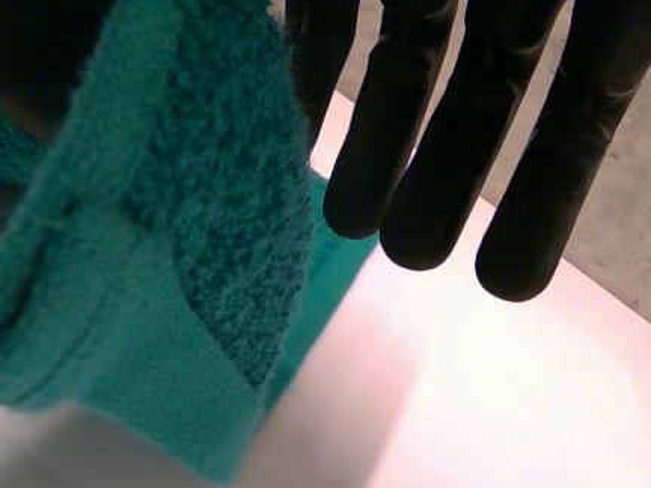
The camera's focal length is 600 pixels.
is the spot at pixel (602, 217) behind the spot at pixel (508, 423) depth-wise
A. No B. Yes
B
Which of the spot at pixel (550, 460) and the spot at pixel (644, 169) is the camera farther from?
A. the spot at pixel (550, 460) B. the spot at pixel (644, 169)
B
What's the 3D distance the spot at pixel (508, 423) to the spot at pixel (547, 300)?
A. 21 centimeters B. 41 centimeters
A
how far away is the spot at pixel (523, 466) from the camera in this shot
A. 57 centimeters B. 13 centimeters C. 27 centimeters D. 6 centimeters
C
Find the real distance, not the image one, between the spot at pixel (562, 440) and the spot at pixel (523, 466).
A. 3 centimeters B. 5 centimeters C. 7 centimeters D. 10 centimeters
B
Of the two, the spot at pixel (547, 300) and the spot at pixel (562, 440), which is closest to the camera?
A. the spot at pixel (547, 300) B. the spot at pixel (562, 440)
B
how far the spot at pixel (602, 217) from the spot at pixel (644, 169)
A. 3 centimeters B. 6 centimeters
B
